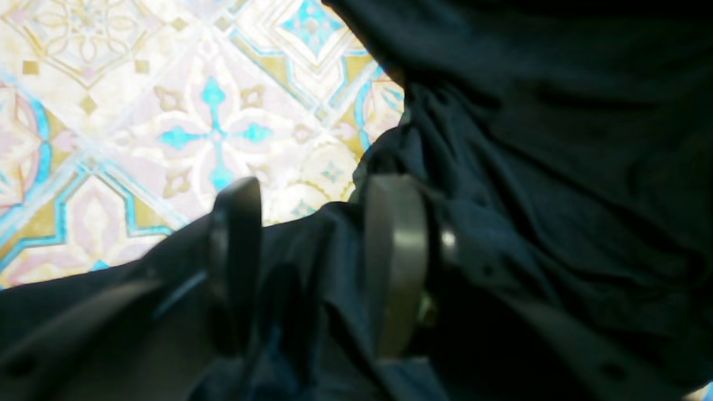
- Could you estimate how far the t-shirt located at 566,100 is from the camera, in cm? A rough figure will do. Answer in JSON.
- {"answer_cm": 26}
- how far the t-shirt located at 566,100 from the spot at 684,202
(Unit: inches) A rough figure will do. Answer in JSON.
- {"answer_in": 4}
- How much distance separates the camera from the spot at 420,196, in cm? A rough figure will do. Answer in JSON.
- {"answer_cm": 10}
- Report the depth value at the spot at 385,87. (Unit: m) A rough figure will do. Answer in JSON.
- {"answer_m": 0.25}
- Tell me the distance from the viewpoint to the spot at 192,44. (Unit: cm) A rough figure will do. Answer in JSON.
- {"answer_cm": 24}
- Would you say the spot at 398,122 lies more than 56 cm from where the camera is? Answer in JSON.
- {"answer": false}
